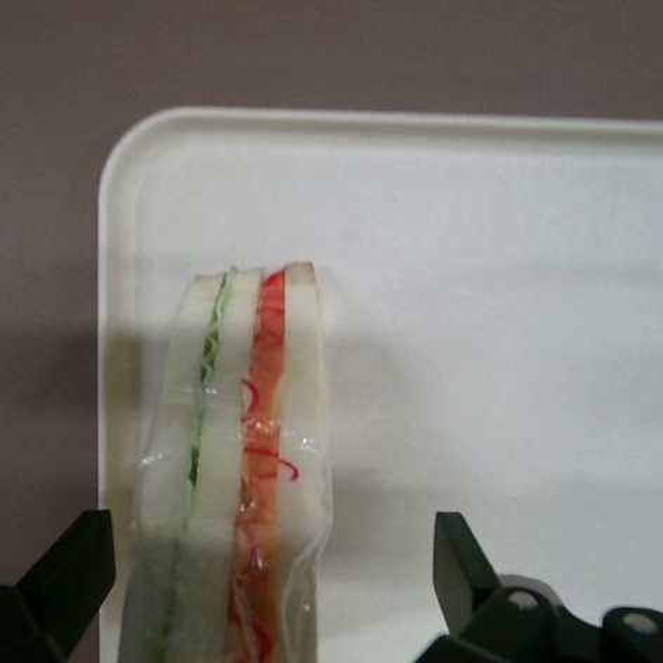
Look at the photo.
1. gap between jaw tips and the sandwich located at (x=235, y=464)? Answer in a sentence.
I estimate 1.0 inches.
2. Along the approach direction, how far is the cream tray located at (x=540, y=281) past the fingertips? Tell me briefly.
2.3 inches.
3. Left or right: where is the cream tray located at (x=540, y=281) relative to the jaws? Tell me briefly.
My answer: right.
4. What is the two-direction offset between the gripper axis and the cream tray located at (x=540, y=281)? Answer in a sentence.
Move the gripper 3.9 inches right and 2.7 inches up.
